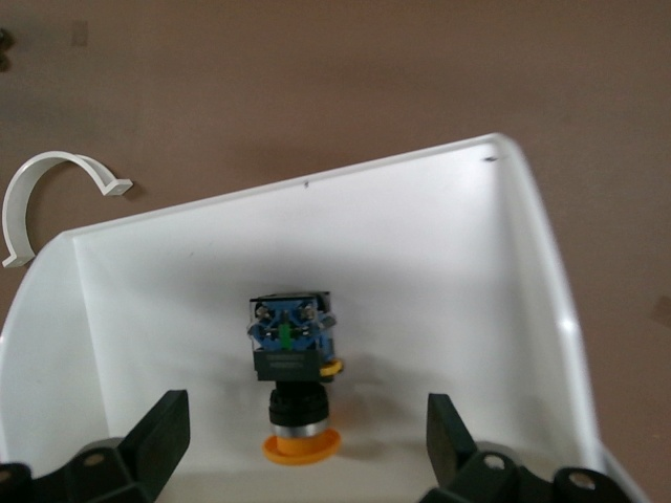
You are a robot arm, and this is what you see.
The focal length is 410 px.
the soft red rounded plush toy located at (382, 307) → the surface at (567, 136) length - not found
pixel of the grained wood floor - can't see any grained wood floor
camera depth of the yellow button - 19.4 cm
